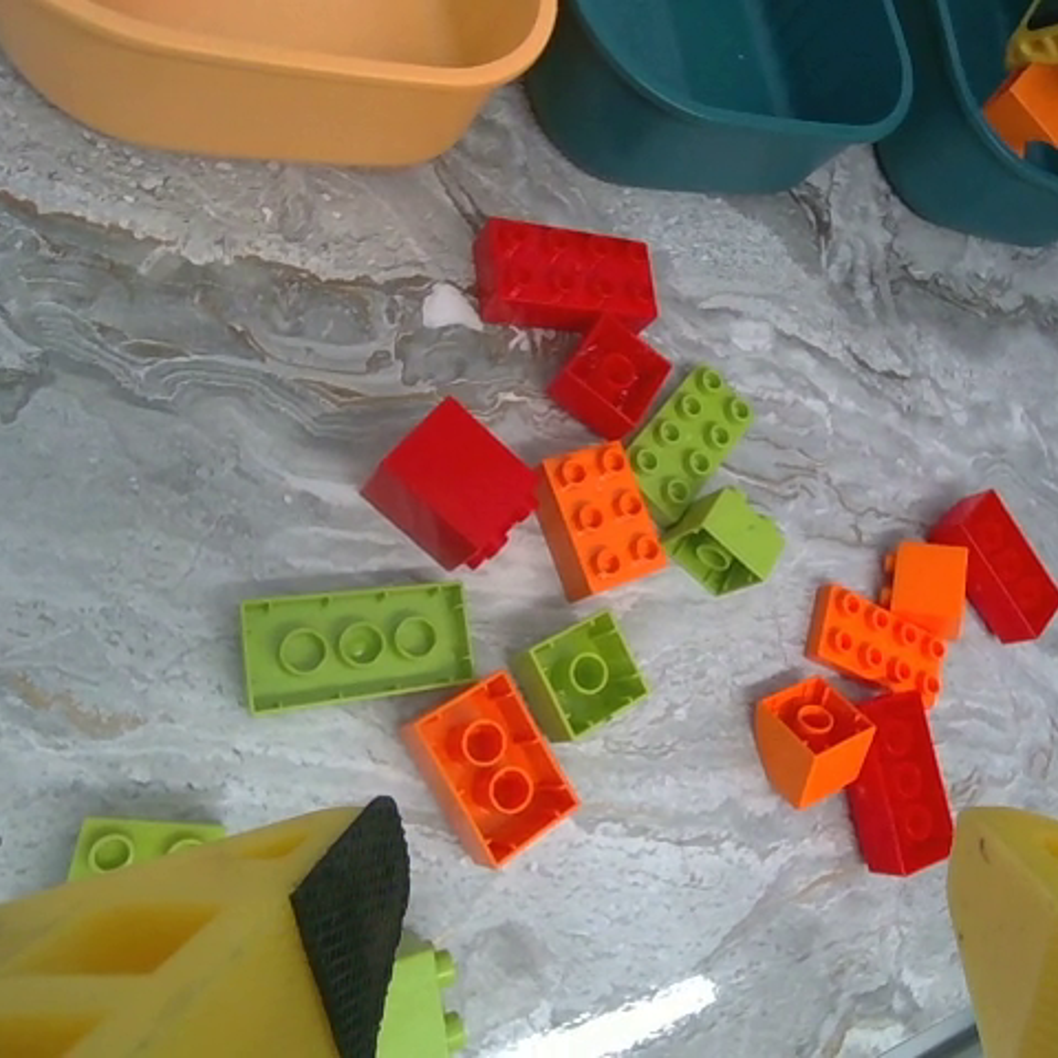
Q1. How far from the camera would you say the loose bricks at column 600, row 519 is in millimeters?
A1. 290mm

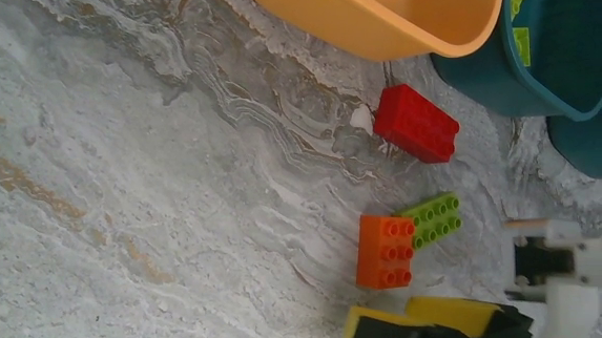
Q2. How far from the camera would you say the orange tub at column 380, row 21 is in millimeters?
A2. 194mm

